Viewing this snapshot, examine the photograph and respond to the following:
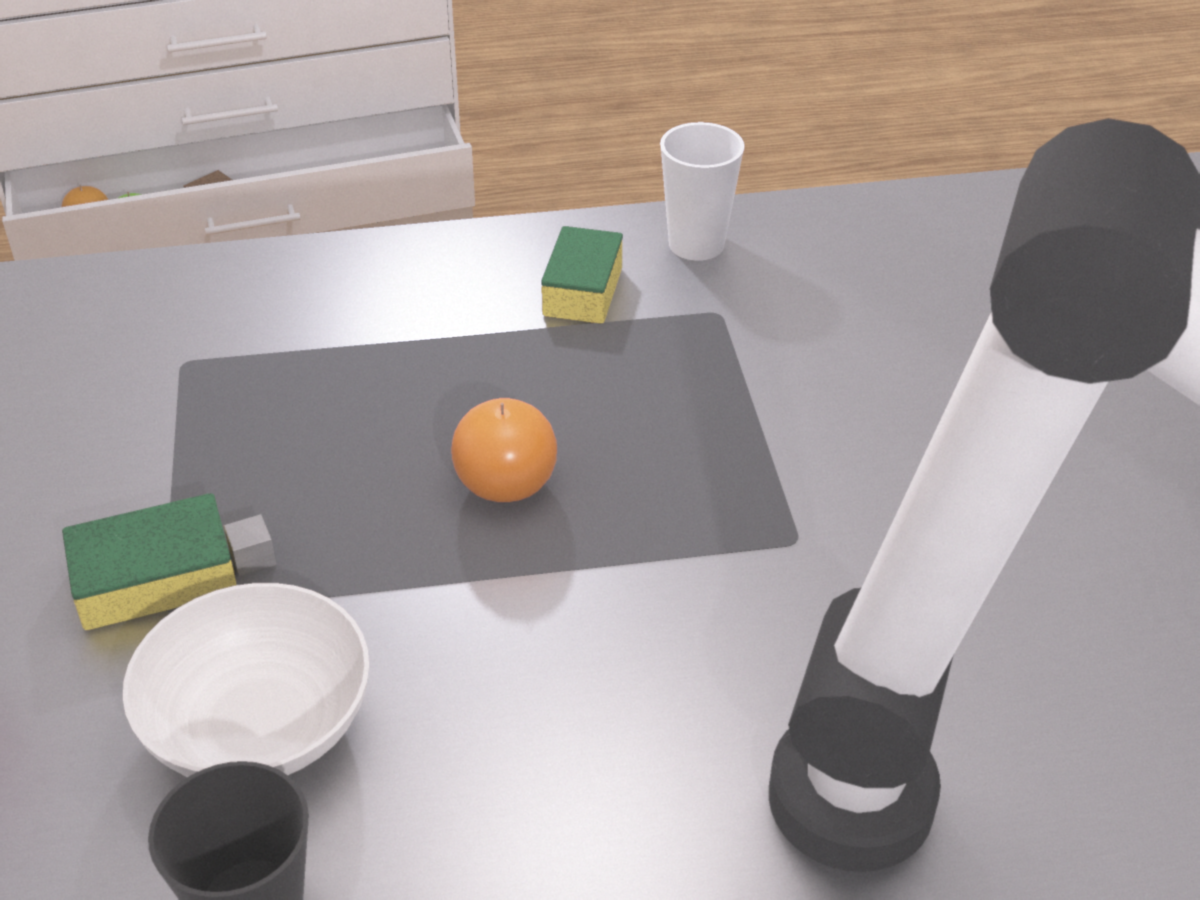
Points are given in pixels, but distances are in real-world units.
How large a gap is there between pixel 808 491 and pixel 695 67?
197.4 centimetres

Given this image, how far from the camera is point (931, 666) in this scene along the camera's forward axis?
0.854m

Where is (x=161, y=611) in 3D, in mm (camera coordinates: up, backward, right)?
(-116, -1115, -315)

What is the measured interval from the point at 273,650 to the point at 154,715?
0.094 meters

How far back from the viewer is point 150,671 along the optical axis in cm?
103.1

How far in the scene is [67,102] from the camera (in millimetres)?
2256

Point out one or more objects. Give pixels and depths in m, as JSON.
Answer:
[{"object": "cup", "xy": [232, 834], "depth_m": 0.945}, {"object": "block", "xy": [250, 545], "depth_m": 1.123}]

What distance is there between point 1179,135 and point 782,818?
7.400ft

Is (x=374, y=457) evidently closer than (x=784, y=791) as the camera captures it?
No

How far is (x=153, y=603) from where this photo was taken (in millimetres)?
1103

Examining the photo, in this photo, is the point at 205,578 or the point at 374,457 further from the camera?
the point at 374,457

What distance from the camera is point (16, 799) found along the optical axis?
0.997 m

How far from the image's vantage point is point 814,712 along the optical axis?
0.882 meters

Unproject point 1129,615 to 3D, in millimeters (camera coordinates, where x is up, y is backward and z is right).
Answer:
(-119, -1116, 381)

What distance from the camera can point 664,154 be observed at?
1367mm

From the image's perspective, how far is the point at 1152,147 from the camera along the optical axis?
0.669 metres

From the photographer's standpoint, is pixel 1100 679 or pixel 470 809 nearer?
pixel 470 809

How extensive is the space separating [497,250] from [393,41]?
3.371 feet
